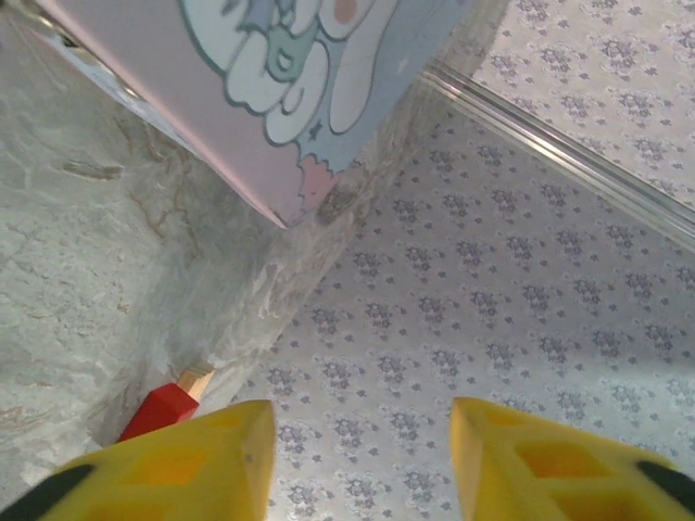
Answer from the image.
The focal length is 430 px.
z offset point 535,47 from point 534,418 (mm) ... 547
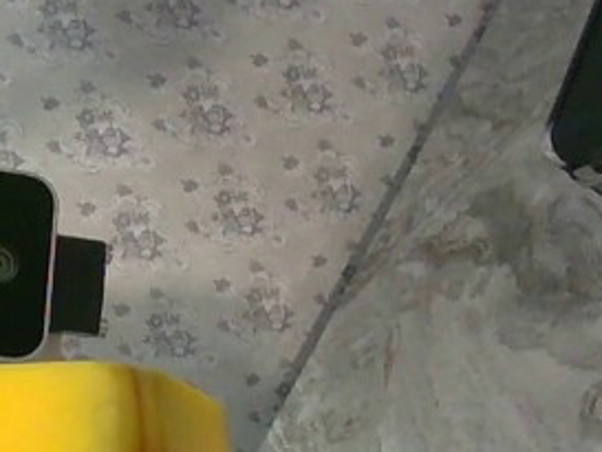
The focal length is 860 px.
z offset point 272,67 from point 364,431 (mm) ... 161
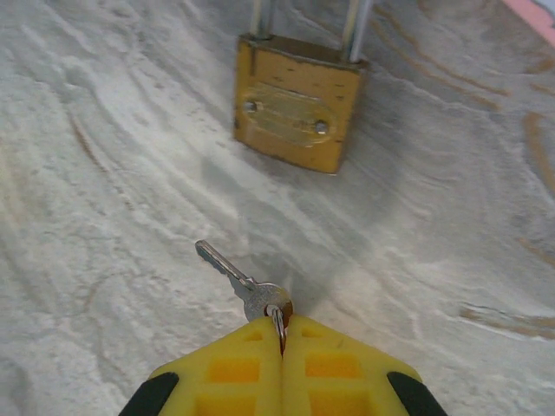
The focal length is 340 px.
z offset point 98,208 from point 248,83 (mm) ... 37
